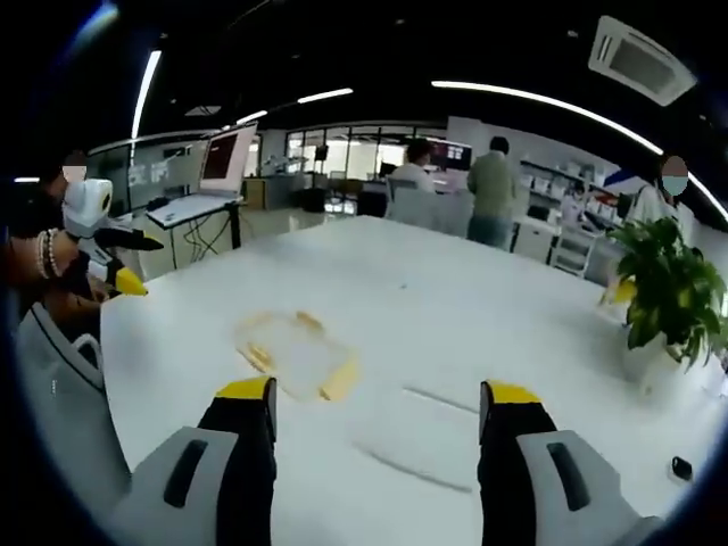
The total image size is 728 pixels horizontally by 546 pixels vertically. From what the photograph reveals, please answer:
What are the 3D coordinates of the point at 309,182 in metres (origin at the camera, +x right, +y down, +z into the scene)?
(-1.479, -2.234, 5.238)

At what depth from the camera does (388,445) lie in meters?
0.207

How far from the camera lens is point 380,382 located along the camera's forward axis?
288 mm

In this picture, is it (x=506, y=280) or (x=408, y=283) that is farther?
(x=506, y=280)

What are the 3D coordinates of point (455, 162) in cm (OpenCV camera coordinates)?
(113.5, -158.9, 291.7)

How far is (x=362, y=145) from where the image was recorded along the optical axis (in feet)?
18.635

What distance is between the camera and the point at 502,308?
1.582 feet

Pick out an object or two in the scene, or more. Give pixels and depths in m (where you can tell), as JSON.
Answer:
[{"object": "lid", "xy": [427, 438], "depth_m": 0.215}, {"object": "plant", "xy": [666, 312]}, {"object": "container", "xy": [294, 352], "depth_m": 0.319}]

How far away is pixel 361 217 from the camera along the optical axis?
1183 millimetres

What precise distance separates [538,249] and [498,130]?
375.3 centimetres

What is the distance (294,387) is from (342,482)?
0.439 ft

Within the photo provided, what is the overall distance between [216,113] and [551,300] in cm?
702.4

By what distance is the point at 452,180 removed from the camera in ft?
9.935

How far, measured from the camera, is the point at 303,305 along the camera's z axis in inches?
16.96

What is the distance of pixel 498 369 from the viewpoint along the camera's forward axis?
316 millimetres

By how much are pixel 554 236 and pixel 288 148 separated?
263.15 inches

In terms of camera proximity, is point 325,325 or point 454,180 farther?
point 454,180

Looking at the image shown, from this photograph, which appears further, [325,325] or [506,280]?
[506,280]
